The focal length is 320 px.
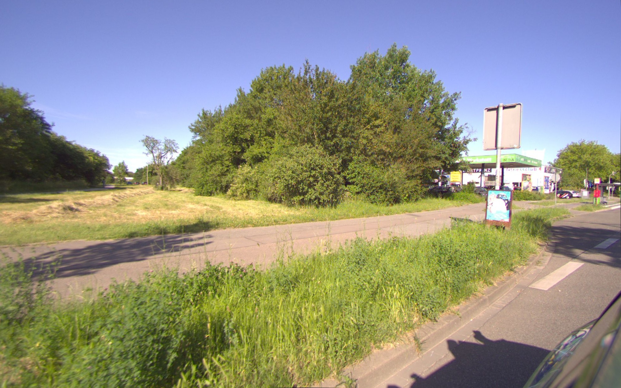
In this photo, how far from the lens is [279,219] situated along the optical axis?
10571 mm

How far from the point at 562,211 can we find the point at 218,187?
24445mm

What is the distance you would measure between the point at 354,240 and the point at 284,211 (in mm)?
5585

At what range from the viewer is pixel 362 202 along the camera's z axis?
16.4 meters

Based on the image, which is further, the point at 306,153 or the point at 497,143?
the point at 306,153

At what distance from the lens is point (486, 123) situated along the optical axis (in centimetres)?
993

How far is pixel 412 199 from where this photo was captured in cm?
2257

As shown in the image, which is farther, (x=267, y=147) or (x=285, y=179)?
(x=267, y=147)

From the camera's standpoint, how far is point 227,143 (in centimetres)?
2289

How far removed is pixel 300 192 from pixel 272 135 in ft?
37.2

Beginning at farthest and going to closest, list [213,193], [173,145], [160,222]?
[173,145], [213,193], [160,222]

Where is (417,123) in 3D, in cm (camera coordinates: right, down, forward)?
(792, -463, 2298)

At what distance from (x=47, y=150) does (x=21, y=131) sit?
5167mm

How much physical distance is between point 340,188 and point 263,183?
425 centimetres

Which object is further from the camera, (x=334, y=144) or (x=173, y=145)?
(x=173, y=145)

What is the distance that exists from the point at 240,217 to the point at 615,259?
32.1 feet

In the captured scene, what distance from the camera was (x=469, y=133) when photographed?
2423cm

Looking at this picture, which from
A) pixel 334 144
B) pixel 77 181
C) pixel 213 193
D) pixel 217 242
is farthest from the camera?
pixel 77 181

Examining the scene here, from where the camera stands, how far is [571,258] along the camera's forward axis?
733 centimetres

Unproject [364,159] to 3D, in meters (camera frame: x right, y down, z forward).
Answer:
(3.37, -1.69, 18.53)

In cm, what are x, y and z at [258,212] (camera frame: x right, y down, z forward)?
(-189, 84, 1273)

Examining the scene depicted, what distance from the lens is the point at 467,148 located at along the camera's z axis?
1002 inches

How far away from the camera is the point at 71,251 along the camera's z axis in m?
5.77
